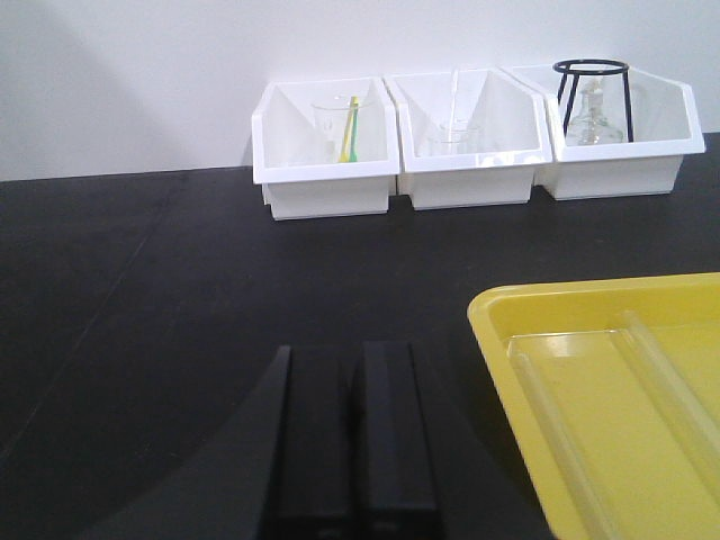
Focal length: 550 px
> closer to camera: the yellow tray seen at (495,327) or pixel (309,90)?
yellow tray seen at (495,327)
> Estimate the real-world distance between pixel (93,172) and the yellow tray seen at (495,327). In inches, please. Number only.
25.5
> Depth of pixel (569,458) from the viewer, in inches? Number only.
12.2
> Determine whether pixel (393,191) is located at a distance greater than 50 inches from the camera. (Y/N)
N
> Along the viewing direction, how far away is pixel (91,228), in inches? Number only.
25.0
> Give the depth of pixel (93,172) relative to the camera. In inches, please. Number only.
31.7
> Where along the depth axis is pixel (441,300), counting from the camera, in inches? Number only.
17.9
